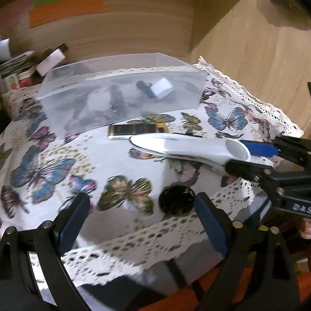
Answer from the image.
I'd like the distance from the camera to the spot at pixel [67, 152]. Roughly is fine.
Answer:
16cm
how far the black disc near [176, 201] from the spot at pixel [92, 95]
Roughly is fine.
Answer:
15cm
From the camera, how far is the black disc near [176, 201]? Roughly is fine.
Answer:
14cm
